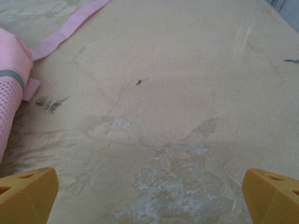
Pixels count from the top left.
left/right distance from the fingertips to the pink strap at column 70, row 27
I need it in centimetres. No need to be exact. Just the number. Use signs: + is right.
-13
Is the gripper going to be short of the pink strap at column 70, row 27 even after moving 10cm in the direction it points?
Yes.
